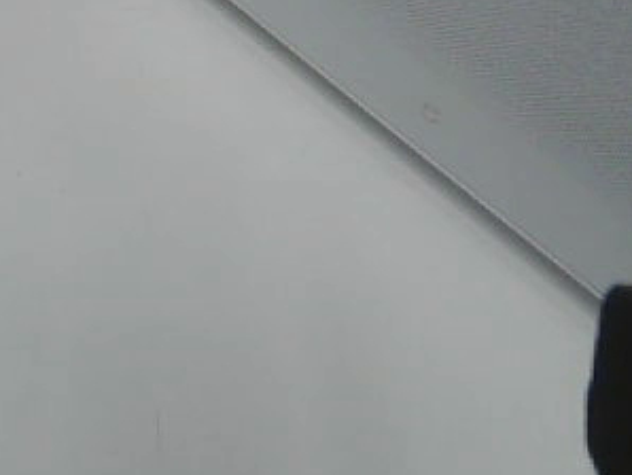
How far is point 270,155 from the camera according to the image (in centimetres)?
46.7

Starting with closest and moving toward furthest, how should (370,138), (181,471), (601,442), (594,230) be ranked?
(601,442) → (181,471) → (594,230) → (370,138)

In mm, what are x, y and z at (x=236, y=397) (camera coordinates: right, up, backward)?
(-30, -59, -397)

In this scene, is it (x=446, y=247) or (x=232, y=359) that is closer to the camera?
(x=232, y=359)

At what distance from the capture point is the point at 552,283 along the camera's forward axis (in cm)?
45.2

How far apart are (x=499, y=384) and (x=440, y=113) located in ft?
0.371

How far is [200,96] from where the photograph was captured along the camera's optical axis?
481 mm

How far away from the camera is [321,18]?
1.548 ft

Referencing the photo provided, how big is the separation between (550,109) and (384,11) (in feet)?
0.269

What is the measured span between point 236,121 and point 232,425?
0.482 feet

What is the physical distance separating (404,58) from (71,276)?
16.7 centimetres

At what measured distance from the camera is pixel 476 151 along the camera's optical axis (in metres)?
0.448

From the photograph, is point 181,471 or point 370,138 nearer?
point 181,471

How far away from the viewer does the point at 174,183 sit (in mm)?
450

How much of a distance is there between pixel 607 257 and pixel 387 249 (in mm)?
84

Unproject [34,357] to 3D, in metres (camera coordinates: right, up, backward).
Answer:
(-0.105, -0.045, -0.392)

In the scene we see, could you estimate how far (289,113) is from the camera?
48.3 cm

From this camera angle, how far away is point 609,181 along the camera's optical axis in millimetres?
404

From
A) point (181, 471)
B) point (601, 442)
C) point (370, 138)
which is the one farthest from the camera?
point (370, 138)

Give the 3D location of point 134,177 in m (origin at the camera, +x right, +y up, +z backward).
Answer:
(-0.078, 0.026, -0.449)

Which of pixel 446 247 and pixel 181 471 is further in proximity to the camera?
pixel 446 247

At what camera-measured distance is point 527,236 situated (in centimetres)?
45.6
